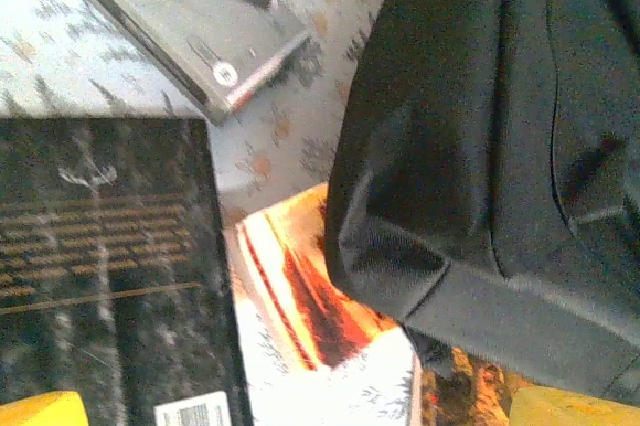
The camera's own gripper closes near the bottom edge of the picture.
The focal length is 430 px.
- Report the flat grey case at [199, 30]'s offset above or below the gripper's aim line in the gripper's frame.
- up: 7.9 centimeters
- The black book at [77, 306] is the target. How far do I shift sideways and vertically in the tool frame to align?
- left: 11.3 centimeters; down: 5.1 centimeters
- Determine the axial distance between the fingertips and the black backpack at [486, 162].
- 9.5 centimeters
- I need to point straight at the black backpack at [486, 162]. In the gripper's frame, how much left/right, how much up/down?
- right: 7.4 centimeters; up: 3.0 centimeters
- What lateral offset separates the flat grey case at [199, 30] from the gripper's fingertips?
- left: 5.7 centimeters
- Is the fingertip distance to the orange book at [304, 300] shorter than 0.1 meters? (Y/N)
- N
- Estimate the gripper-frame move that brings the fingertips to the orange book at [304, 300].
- right: 0.6 centimeters; down: 6.7 centimeters; forward: 14.9 centimeters
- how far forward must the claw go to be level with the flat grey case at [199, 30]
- 21.8 centimeters
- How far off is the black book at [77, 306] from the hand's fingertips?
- 17.1 centimeters
